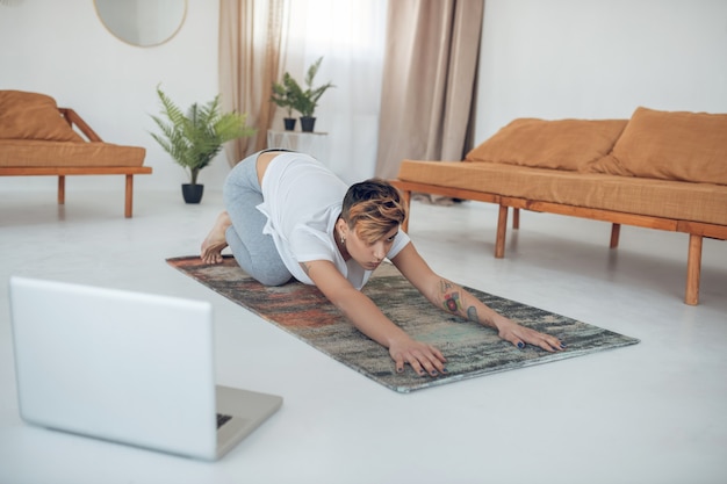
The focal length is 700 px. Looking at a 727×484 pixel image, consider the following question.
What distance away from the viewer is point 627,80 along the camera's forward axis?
15.3ft

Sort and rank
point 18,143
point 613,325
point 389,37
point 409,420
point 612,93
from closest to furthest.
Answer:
1. point 409,420
2. point 613,325
3. point 18,143
4. point 612,93
5. point 389,37

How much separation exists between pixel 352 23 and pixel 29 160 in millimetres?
3196

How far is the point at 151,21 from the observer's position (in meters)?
5.25

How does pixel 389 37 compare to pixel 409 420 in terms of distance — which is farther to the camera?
pixel 389 37

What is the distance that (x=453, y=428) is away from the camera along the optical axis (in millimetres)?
1364

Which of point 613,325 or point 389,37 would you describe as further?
point 389,37

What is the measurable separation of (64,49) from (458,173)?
10.3ft

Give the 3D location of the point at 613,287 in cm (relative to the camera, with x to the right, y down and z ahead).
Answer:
(99, 18, 279)

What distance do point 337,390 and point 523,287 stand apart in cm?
134

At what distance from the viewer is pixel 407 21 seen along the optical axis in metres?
5.89

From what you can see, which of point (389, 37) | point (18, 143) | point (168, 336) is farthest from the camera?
point (389, 37)

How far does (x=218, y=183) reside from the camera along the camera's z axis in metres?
5.79

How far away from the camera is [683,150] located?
320cm

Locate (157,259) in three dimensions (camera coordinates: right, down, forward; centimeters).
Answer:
(-83, 7, 284)

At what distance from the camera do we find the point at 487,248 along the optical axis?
11.8 feet

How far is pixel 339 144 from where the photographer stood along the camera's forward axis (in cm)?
605

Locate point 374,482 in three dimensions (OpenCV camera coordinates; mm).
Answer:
(18, 395, 1155)

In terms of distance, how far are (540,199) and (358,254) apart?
152cm

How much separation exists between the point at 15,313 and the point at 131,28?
14.7 ft

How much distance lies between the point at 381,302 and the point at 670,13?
324cm

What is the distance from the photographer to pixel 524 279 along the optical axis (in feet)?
9.36

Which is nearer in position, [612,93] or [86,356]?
[86,356]
